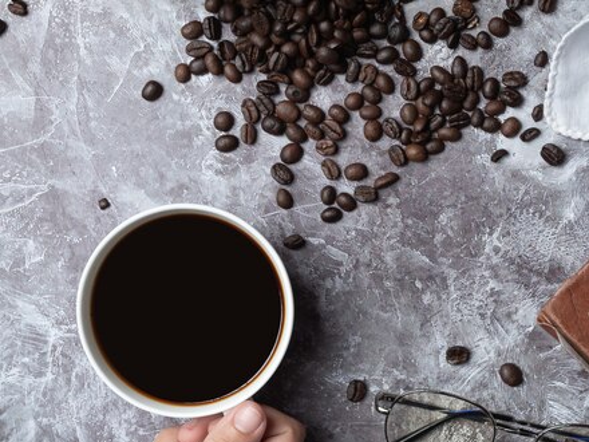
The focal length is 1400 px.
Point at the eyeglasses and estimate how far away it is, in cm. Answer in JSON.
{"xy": [474, 435], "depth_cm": 66.3}
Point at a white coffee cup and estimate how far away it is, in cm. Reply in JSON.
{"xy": [130, 389], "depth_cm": 60.6}
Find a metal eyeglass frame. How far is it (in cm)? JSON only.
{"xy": [512, 427], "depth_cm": 66.3}
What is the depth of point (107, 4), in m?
0.665
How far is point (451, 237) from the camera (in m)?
0.666
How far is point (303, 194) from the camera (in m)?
0.666
